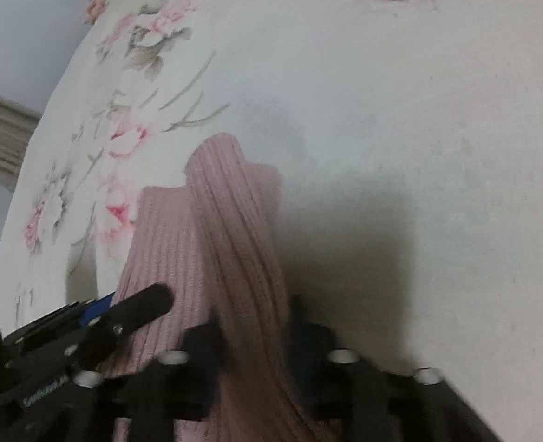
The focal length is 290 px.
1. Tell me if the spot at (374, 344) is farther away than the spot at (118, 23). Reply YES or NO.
NO.
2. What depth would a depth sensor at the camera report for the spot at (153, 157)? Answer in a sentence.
It's roughly 0.214 m from the lens.
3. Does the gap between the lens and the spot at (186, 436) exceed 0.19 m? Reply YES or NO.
NO.
